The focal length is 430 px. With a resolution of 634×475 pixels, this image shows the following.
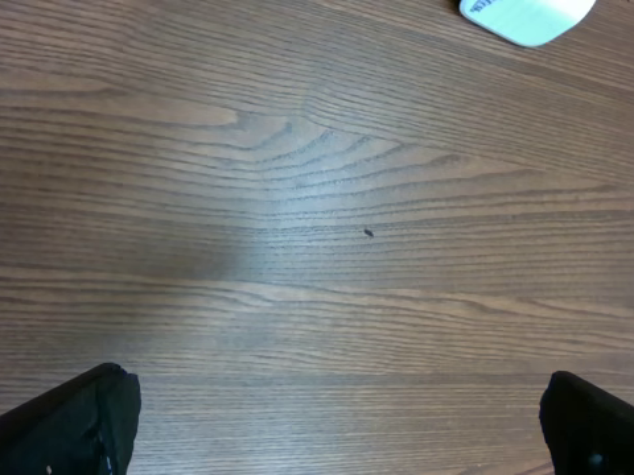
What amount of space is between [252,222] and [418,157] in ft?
0.475

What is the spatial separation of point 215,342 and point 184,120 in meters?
0.160

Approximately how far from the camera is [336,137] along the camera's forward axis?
330 millimetres

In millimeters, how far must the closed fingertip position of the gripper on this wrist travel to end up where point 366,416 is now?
291

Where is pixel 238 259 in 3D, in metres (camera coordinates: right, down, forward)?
(-0.057, 0.016, 0.318)

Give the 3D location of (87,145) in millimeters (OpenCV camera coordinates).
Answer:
(-149, -60, 284)

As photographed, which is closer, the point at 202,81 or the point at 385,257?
the point at 202,81

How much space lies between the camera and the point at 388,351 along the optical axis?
1.177 ft

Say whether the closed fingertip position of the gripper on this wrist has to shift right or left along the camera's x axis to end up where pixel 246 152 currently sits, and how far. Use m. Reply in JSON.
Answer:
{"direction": "left", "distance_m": 0.054}

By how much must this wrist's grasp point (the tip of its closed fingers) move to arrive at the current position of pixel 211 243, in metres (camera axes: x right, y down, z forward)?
(-0.078, -0.030, 0.216)

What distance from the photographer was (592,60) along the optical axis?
0.393 meters

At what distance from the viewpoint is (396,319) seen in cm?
35.8

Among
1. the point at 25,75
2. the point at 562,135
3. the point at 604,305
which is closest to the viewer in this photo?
the point at 25,75

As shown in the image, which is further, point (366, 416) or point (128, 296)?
point (366, 416)

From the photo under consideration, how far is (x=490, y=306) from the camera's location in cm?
38.4

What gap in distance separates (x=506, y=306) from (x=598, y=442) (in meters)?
0.340

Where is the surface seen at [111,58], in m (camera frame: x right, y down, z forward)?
(-0.134, -0.117, 0.284)

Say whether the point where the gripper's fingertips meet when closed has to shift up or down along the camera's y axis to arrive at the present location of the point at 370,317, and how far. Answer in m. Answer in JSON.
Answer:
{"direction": "down", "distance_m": 0.032}

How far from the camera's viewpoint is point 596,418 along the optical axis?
0.244ft

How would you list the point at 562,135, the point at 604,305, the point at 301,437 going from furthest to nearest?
1. the point at 604,305
2. the point at 562,135
3. the point at 301,437

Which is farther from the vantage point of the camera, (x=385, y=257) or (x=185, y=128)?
(x=385, y=257)

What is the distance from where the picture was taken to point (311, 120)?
1.061ft

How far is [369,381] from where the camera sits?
35.6 cm

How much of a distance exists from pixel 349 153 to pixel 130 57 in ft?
0.540

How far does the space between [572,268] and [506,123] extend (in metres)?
0.159

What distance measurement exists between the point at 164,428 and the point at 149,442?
1.4cm

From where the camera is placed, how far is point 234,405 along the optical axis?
326 mm
